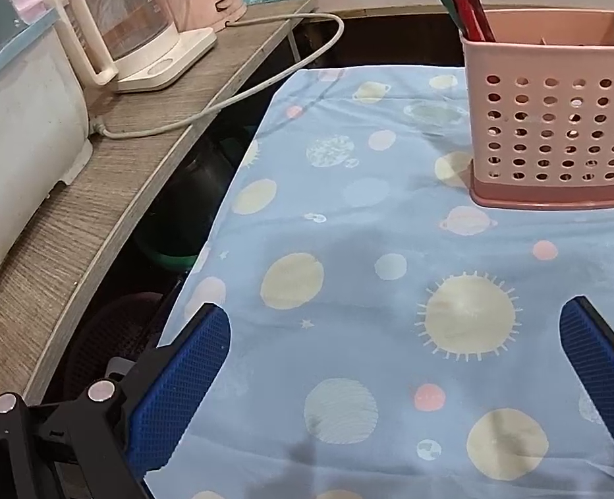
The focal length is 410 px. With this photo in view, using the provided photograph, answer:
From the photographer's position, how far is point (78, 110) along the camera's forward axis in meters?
0.394

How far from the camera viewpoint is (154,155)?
393mm

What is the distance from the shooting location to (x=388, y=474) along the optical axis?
8.51 inches

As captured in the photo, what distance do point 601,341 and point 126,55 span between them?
0.599 meters

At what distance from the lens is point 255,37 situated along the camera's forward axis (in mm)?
520

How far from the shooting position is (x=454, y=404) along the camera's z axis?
0.228 metres

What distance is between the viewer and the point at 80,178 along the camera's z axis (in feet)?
1.383

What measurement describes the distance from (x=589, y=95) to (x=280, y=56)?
537 mm

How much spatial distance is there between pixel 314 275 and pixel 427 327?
10.0 cm

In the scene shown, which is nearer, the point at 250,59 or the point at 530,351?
the point at 530,351

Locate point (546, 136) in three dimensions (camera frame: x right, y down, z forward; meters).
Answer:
(0.165, -0.075, 0.237)

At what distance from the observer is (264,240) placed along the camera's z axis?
0.364 metres

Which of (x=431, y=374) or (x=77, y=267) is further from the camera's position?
(x=77, y=267)

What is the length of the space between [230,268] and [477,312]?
208mm

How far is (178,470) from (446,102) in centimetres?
43.5

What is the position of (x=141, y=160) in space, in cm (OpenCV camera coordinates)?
(-17.9, -8.6, 39.8)

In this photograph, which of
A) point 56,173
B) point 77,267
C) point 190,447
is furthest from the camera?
point 56,173

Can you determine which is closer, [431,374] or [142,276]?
[431,374]

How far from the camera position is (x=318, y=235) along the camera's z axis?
34.7 cm

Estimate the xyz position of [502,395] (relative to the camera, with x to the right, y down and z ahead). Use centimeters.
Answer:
(11.5, 9.6, 22.0)

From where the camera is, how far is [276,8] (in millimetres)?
583

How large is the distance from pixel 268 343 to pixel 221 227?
0.142 metres

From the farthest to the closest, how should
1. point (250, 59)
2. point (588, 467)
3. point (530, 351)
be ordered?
point (250, 59) > point (530, 351) > point (588, 467)
